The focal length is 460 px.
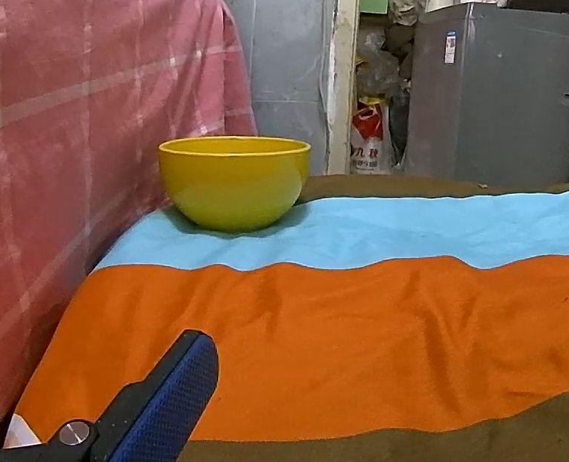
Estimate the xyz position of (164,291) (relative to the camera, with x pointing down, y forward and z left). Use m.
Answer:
(0.036, 0.270, 0.074)

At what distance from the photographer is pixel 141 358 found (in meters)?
0.22

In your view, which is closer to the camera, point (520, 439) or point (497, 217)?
point (520, 439)

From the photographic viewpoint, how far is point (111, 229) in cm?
37.4

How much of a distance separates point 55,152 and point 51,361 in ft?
0.41

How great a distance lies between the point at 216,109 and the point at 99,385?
1.583 feet

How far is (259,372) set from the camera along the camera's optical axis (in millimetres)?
206

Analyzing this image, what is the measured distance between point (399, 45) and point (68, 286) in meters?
1.65

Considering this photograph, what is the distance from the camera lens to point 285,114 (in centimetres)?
88.2

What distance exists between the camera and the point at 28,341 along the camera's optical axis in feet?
0.79

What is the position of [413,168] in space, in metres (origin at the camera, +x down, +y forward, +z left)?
(-0.231, 1.630, -0.472)

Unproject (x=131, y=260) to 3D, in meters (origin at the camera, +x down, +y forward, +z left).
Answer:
(0.021, 0.307, 0.108)

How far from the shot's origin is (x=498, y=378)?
0.616 feet

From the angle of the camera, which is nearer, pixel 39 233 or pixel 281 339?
pixel 281 339

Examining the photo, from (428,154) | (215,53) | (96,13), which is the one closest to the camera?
(96,13)

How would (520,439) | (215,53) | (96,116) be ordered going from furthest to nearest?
(215,53), (96,116), (520,439)

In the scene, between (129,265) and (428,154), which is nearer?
(129,265)

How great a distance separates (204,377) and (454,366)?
0.445ft

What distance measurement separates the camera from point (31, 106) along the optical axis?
9.05 inches

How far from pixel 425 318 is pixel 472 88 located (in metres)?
1.13

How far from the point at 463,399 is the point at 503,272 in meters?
0.13

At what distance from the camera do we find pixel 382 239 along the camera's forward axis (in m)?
0.36

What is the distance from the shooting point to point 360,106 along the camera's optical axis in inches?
70.81
